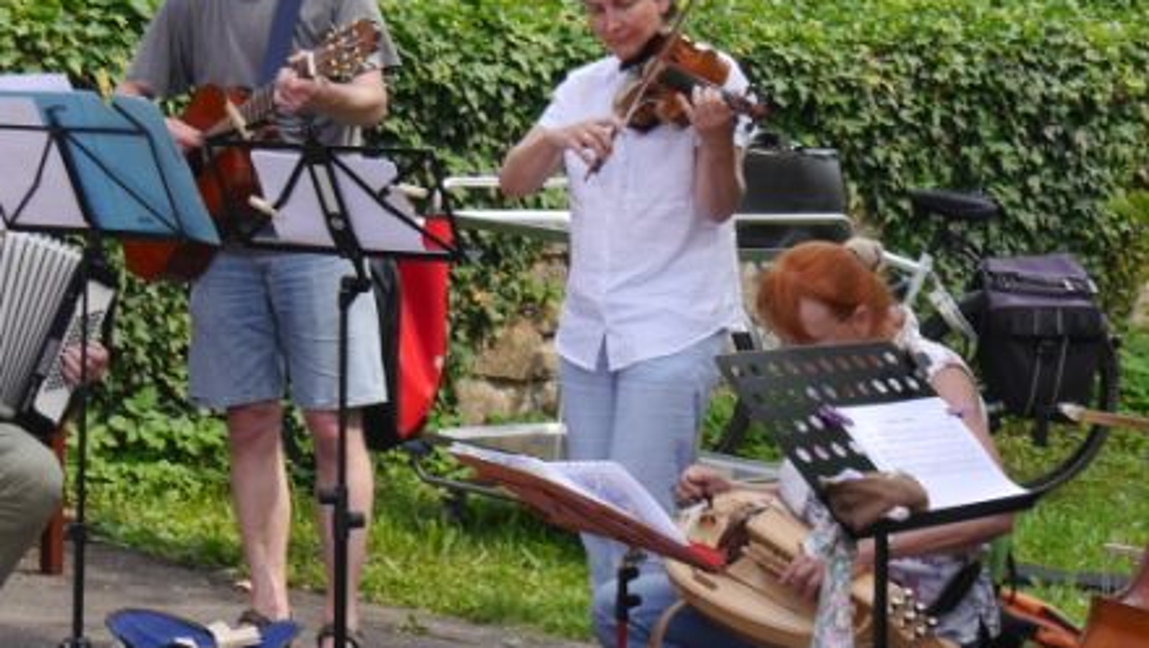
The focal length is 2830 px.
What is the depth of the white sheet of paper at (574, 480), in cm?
518.4
